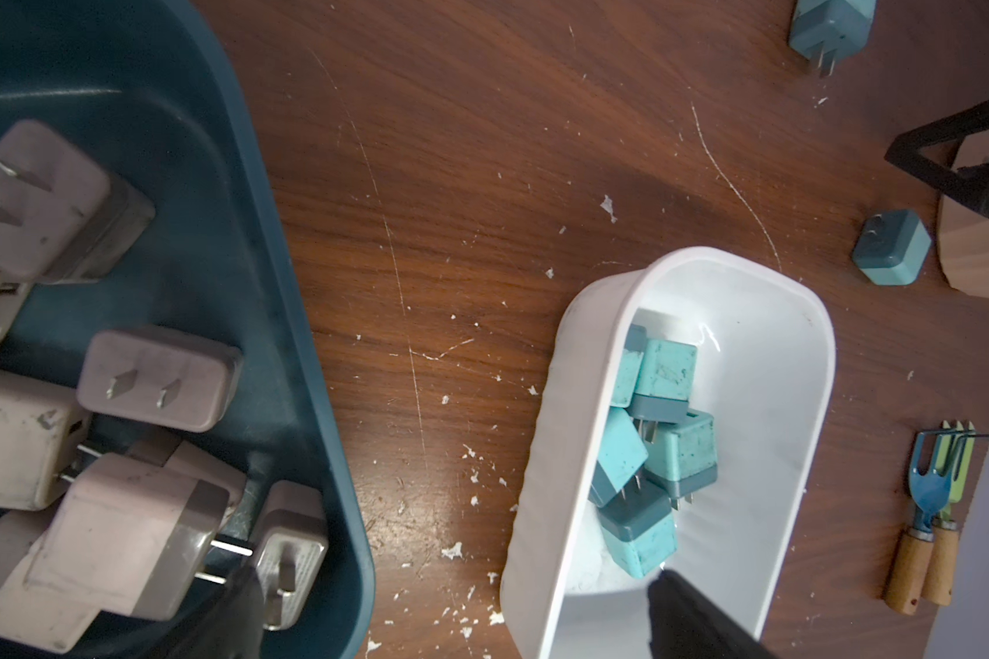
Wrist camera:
Operator: On which side, left or right, of the fingers is the white scraps at (607, 207)? Use a full sentence.
Robot: In this image, the white scraps at (607, 207) sits on the gripper's right.
Operator: How far must you still advance to be level with the white scraps at (607, 207)? Use a full sentence.
Robot: Along where the gripper points, the separation between its tips and the white scraps at (607, 207) is 186 mm.
